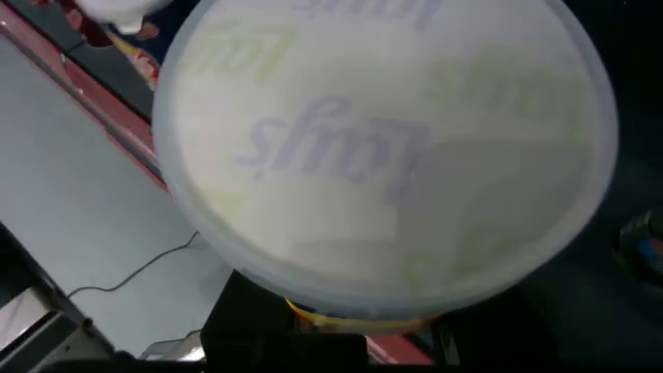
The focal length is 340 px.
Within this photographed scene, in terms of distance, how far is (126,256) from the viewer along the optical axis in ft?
4.394

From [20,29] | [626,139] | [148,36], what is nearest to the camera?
[148,36]

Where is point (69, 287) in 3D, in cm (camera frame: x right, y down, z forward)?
(-99.2, 38.3, 129.4)

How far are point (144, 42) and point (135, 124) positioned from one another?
277mm

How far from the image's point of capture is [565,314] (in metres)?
0.294

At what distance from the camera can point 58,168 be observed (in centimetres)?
143.4

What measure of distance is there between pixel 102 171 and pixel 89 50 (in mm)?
1138

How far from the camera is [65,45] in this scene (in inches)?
20.70

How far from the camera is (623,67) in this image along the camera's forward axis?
311mm

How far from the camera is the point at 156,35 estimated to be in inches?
8.22

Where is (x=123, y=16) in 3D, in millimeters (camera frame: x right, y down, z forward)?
(-119, -99, 195)

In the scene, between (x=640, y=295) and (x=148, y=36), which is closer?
(x=148, y=36)

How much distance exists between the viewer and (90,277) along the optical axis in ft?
4.291

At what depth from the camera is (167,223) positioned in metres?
1.401

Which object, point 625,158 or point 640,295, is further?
point 625,158

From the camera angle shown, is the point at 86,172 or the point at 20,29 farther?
the point at 86,172

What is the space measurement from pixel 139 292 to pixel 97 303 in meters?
0.163

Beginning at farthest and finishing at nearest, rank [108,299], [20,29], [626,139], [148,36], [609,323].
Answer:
[108,299] > [20,29] > [626,139] > [609,323] > [148,36]

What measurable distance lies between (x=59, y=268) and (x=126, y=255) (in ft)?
0.833

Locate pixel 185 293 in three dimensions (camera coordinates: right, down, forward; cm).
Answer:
(-53.2, 39.5, 125.7)

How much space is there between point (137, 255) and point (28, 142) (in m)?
0.702

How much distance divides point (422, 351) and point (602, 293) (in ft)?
0.562

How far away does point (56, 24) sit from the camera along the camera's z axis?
555mm
